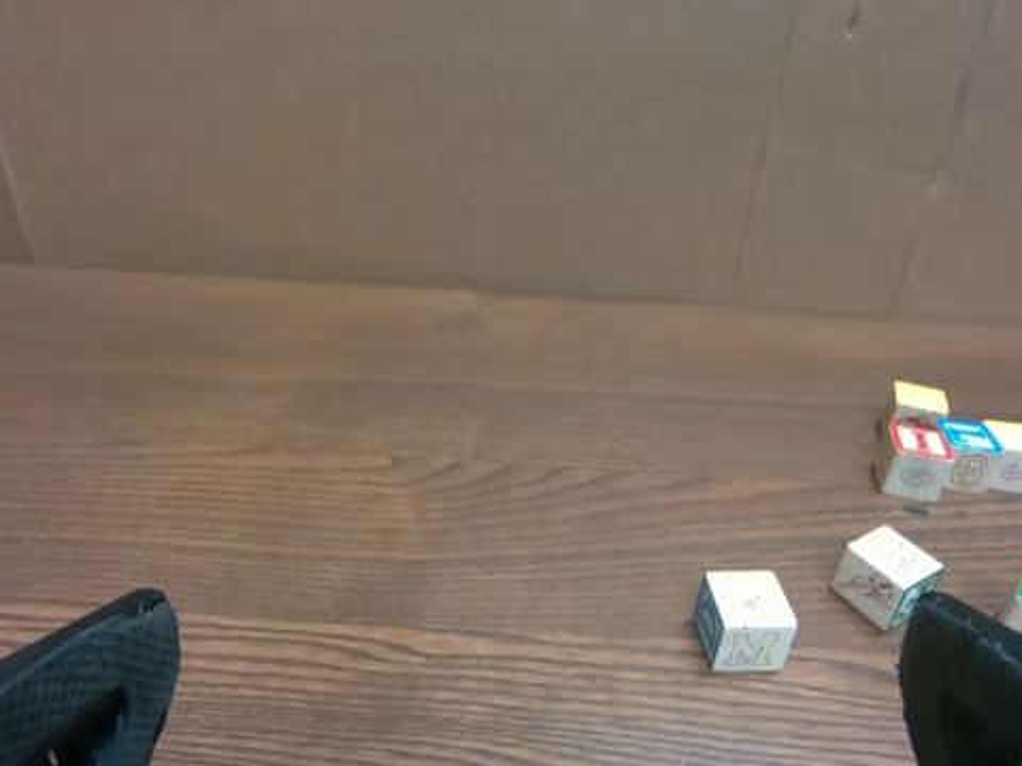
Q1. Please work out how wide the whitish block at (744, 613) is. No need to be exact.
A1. Approx. 4 centimetres

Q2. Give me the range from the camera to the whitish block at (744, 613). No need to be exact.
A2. Approx. 28 centimetres

